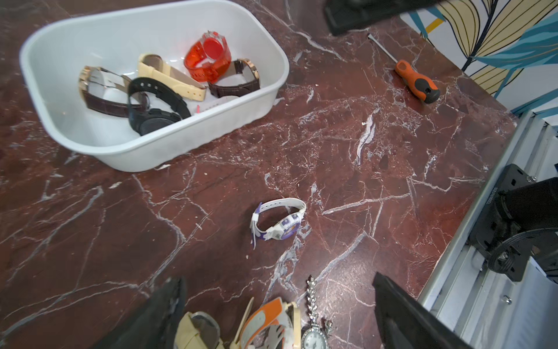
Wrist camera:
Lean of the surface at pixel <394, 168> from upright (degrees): 90°
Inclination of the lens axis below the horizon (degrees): 63°
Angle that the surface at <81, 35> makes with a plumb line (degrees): 10°
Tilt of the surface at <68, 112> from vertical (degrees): 5°
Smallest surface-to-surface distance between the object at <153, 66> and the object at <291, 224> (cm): 14.8 cm
